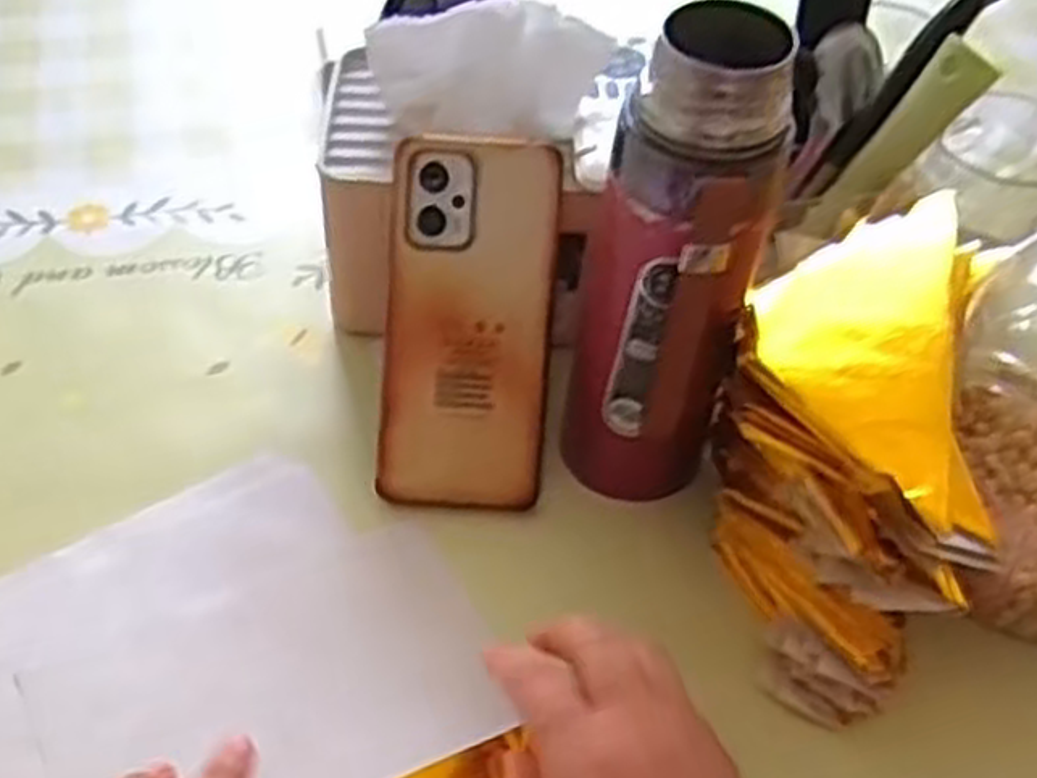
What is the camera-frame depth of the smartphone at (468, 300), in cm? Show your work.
Opposite edges: (480, 137), (456, 509)
Real size across the line of sight ≈ 17.1 cm
Size in pixels = sqrt((480 - 456)^2 + (509 - 137)^2) = 373 px
Focal length ≈ 1150 px
Distance = focal length * real size / size in pixels = 1150 * 17.1 / 373 = 52.7 cm
